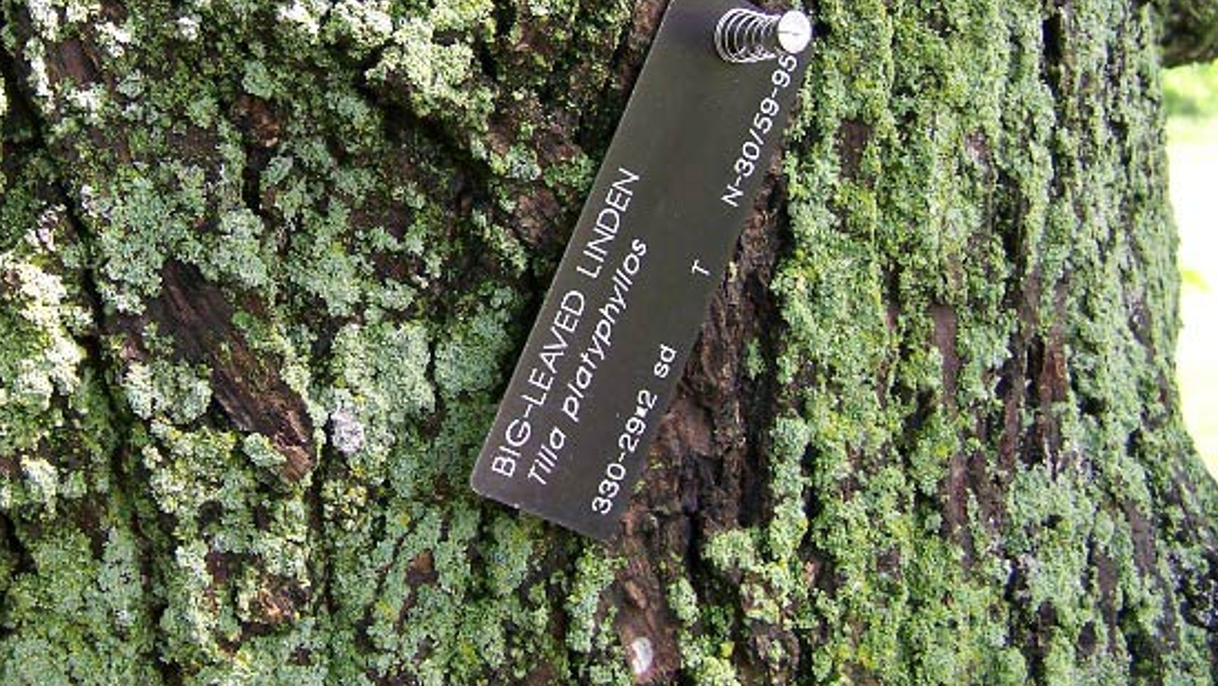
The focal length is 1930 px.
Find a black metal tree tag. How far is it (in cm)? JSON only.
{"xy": [644, 258], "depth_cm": 35.5}
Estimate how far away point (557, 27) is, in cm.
34.5
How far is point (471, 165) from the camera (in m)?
0.35
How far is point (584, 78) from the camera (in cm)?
35.0
